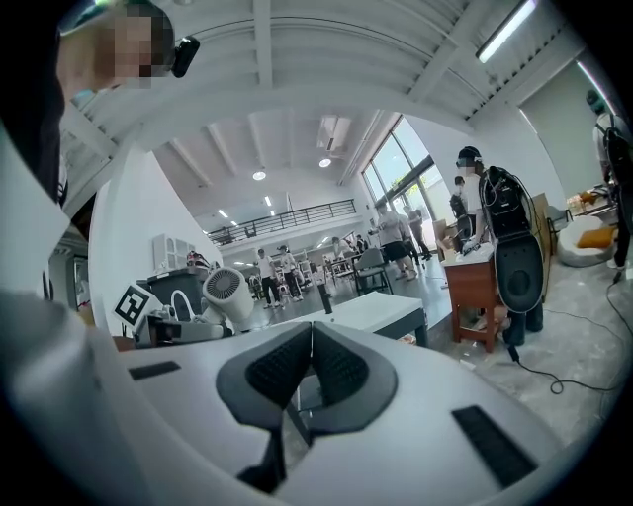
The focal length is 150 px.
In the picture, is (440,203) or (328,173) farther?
(328,173)

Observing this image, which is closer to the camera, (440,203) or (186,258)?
(186,258)

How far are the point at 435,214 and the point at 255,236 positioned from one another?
675.1 centimetres

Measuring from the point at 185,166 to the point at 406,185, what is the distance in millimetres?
8527

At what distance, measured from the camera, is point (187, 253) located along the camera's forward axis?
2.44 metres

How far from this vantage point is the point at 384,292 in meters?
2.40

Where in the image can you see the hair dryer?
[226,295]

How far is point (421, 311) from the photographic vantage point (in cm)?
53.8

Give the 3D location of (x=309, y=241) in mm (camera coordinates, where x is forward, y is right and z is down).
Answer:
(6971, -305, -396)

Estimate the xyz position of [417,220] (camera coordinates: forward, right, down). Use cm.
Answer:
(377.3, 294.3, -84.1)

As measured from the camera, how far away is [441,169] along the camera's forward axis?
9.033 feet

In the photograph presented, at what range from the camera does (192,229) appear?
2.97 metres

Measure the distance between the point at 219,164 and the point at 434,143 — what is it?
7.90 m

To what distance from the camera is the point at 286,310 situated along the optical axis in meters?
3.18

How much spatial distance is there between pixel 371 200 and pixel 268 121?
17.299ft

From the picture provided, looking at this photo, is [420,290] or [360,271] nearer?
[420,290]

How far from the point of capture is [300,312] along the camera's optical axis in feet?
9.03

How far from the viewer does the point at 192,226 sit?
3018 millimetres
